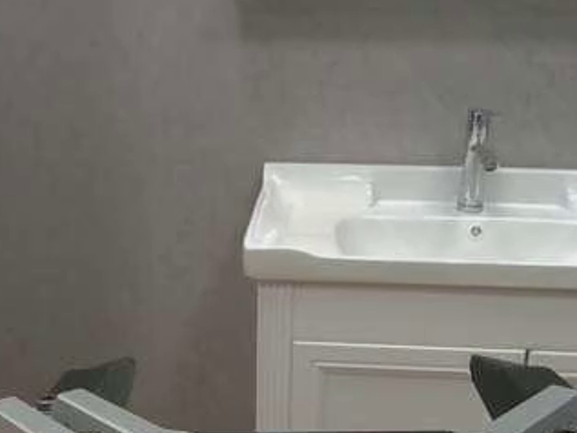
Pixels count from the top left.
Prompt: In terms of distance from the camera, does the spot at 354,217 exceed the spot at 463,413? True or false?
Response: True.

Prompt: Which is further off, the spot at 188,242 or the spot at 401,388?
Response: I think the spot at 188,242.

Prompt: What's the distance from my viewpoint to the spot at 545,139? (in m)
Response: The camera is 1.41 m from the spot at 545,139.

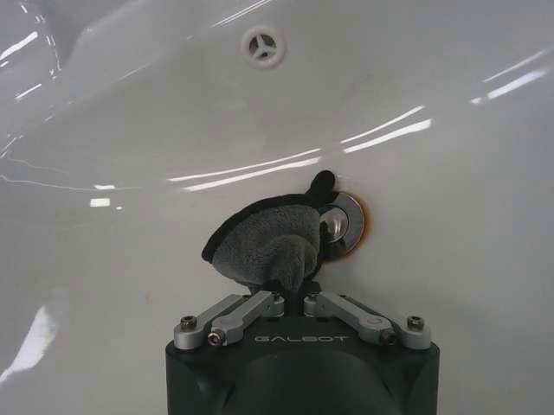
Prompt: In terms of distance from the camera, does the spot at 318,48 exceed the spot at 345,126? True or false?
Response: False.

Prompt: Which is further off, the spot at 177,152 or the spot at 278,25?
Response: I think the spot at 177,152.

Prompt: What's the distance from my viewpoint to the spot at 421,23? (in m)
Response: The camera is 0.20 m from the spot at 421,23.

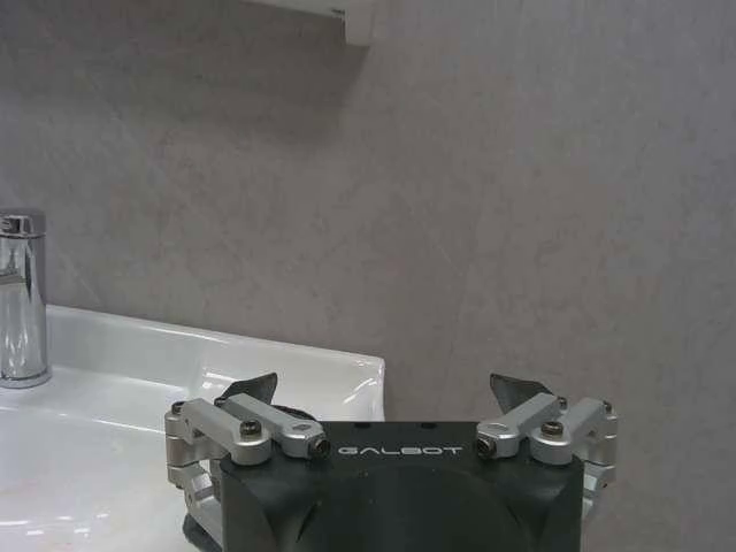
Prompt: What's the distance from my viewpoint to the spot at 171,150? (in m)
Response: The camera is 0.53 m from the spot at 171,150.

